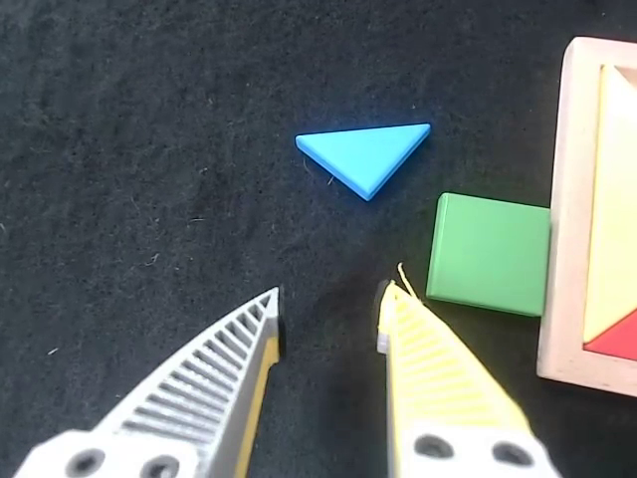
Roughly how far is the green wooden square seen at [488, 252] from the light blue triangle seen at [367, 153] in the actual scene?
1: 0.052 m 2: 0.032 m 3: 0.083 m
1
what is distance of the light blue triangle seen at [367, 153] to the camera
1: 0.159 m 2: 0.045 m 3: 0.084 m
1
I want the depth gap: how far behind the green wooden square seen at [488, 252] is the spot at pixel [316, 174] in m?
0.022 m
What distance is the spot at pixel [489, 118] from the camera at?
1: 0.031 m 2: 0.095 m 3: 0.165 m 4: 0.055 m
3
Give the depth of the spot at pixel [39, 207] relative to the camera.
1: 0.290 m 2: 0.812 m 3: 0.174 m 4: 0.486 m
3
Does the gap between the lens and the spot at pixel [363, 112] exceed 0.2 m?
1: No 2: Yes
1
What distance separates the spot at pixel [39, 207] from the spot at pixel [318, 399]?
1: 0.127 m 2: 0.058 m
1
